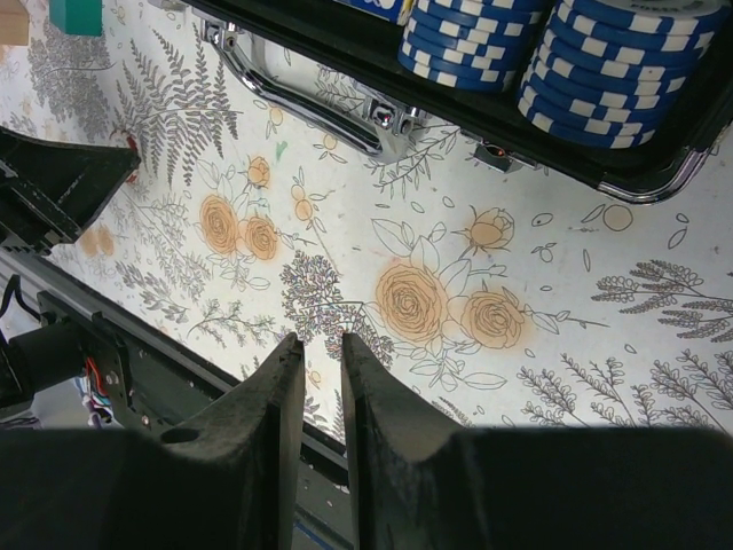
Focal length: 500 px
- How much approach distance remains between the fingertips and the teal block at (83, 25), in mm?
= 282
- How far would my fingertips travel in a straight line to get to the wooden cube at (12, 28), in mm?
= 450
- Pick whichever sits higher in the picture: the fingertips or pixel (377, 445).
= The fingertips
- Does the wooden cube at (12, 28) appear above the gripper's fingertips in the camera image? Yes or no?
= Yes
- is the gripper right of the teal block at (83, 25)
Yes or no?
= Yes
